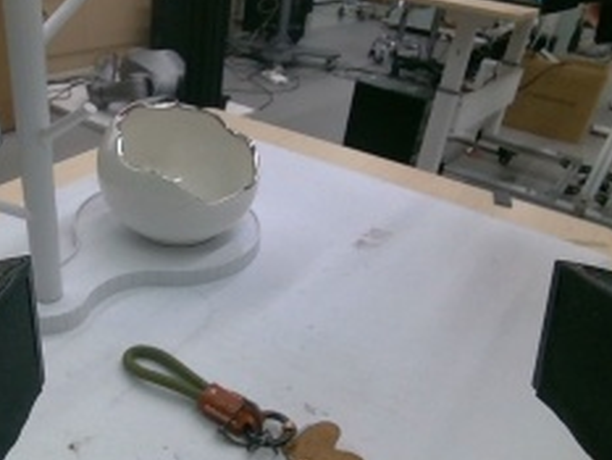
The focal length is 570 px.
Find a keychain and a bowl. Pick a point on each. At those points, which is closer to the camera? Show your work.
Keychain: at (256, 429), depth ≈ 33.1 cm
Bowl: at (174, 161), depth ≈ 52.1 cm
Compare the depths: 33.1 < 52.1
Closer to the camera: keychain
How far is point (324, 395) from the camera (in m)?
0.37
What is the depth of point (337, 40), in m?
4.19
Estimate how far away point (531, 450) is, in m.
0.35
